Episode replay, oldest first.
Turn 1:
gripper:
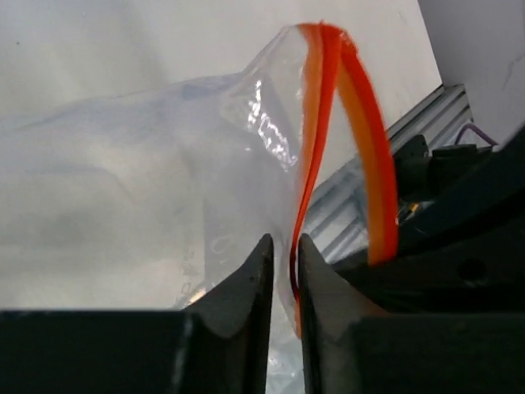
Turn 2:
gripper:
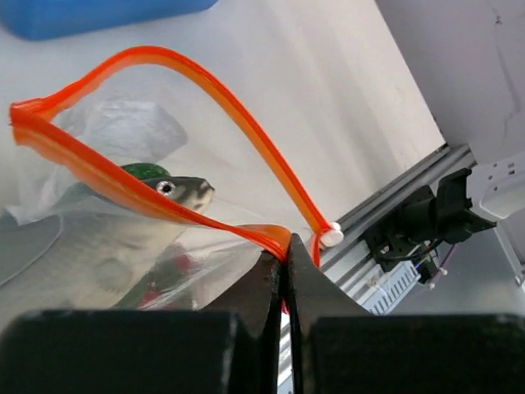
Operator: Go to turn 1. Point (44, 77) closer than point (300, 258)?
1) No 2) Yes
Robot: 1
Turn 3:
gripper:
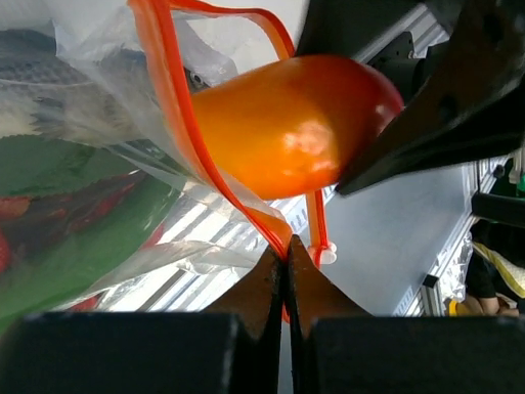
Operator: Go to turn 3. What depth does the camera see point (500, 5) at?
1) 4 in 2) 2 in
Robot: 1
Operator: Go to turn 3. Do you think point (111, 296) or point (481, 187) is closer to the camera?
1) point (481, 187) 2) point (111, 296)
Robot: 2
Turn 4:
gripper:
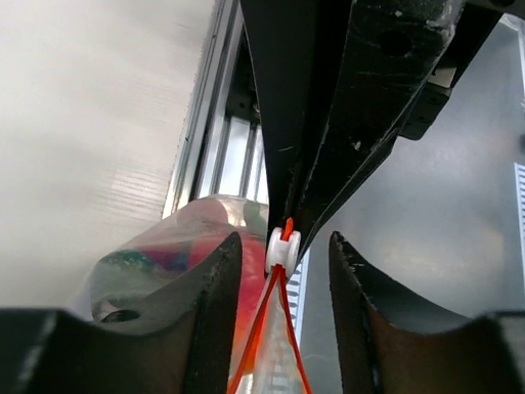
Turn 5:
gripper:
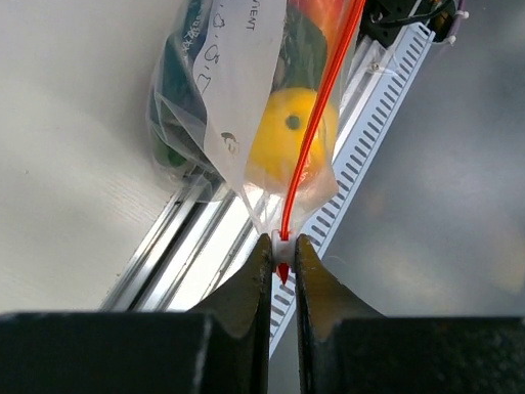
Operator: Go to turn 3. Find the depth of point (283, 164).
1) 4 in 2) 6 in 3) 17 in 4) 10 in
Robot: 2
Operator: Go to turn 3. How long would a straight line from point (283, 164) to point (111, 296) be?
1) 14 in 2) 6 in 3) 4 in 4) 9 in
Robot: 4
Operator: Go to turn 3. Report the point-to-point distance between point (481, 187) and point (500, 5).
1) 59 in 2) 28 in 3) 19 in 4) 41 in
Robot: 4
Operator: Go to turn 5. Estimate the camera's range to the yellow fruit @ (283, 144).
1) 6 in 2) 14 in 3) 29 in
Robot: 1
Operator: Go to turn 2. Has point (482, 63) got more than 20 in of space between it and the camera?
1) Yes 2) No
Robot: 1
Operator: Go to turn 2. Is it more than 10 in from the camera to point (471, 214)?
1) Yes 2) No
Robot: 1
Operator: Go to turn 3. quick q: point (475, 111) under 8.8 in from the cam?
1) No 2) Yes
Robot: 2
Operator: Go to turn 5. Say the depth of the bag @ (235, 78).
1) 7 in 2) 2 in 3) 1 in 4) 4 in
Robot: 1
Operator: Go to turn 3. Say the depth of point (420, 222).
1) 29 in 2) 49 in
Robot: 1
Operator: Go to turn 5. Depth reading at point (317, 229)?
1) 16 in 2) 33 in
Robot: 1
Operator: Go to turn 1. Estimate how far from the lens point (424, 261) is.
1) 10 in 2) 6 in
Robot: 2
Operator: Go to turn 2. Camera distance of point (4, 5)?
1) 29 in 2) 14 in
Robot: 2
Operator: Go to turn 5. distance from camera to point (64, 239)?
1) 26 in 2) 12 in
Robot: 2
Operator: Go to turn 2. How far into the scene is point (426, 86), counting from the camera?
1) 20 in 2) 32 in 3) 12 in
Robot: 2
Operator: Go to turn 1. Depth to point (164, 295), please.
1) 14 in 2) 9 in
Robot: 1
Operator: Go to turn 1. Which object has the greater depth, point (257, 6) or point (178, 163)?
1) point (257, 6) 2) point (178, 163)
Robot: 1
